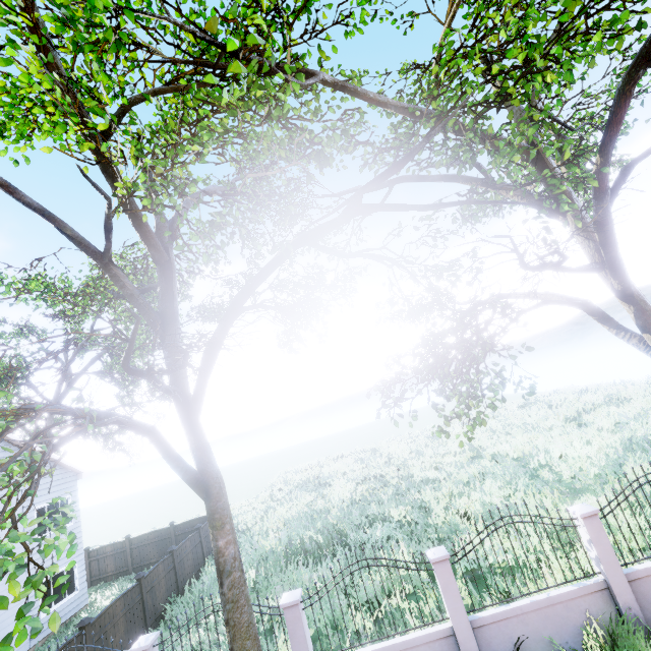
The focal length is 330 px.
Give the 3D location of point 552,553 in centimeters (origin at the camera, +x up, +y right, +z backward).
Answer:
(-675, 672, -962)

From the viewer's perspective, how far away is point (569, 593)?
670 cm

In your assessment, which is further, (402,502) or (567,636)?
(402,502)

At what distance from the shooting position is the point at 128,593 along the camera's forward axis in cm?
1116

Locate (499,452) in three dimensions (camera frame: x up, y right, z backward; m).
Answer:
(-8.16, 11.25, -20.98)

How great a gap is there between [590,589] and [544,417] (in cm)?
2371

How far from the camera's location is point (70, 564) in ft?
10.6

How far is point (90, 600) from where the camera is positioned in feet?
52.3

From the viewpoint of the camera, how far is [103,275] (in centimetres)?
927

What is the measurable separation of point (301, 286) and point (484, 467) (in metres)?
16.4

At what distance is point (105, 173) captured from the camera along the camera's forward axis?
6148mm

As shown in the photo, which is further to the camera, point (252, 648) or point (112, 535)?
point (112, 535)

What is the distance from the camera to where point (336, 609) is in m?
9.67

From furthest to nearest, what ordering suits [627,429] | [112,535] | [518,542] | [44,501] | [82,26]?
[112,535] > [627,429] > [44,501] > [518,542] > [82,26]

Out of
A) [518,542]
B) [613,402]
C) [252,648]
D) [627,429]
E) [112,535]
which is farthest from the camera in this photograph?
[112,535]

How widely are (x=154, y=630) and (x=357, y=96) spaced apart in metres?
17.8

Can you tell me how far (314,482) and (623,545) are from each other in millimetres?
22761

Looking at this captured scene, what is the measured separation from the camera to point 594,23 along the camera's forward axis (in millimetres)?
4238

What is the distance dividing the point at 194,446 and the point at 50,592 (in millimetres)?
14873

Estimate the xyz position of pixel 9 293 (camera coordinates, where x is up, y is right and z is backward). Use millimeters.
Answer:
(820, -8081, -8328)

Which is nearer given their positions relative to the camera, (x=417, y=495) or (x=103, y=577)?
(x=417, y=495)

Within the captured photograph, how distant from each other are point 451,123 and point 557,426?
2403 centimetres

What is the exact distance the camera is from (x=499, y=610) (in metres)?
6.72
